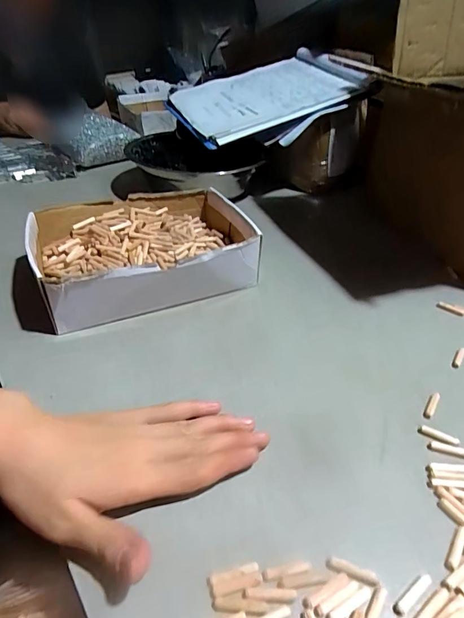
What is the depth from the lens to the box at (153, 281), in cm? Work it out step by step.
Opposite edges: (37, 282), (257, 227)
Real size across the line of sight ≈ 27.9 cm
Apparent size = √((257 − 37)² + (282 − 227)²) = 227 px
Focal length ≈ 400 px
Depth = focal length × real size ÷ apparent size = 400 × 27.9 ÷ 227 = 49.2 cm
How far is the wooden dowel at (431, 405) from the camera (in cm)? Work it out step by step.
Opposite edges: (436, 392), (427, 419)
Real size across the line of sight ≈ 2.5 cm
Apparent size = √((436 − 427)² + (419 − 392)²) = 28 px
Depth = focal length × real size ÷ apparent size = 400 × 2.5 ÷ 28 = 35.7 cm
